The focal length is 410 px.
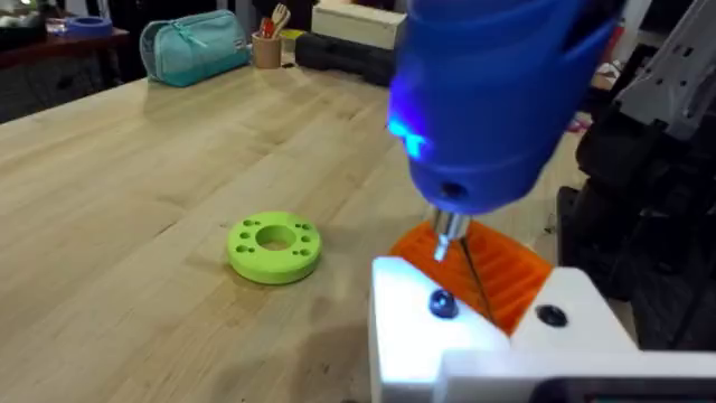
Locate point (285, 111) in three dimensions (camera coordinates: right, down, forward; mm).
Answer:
(-113, -155, 669)

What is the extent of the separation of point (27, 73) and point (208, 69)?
2.626 m

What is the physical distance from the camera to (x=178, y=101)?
643mm

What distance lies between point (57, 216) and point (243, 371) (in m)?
0.260

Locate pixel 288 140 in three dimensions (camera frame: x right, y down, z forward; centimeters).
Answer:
(-9.6, -9.4, 58.7)

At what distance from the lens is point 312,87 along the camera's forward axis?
770 mm

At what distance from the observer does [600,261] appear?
41.8 cm

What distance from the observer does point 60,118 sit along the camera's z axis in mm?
553

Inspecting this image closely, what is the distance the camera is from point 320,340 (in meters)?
0.321

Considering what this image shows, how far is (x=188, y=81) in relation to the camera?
2.276ft

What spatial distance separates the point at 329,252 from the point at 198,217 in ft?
0.467

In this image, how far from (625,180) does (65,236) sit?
522 mm

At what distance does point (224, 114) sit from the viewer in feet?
2.059

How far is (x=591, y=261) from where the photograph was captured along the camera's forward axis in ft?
1.377

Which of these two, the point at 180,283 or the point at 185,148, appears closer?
the point at 180,283

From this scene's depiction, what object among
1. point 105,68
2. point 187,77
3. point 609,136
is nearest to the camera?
point 609,136

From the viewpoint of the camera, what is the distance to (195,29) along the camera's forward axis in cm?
70.2

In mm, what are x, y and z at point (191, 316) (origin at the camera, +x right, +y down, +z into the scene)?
(-130, 88, 325)

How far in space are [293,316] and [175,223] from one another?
0.168 metres

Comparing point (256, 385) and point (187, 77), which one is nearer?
point (256, 385)

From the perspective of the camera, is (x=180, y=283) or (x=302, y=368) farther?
(x=180, y=283)

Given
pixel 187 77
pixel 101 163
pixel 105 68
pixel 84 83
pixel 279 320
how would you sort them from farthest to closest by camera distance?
pixel 84 83 > pixel 105 68 > pixel 187 77 > pixel 101 163 > pixel 279 320

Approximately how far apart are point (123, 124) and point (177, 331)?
0.373 metres
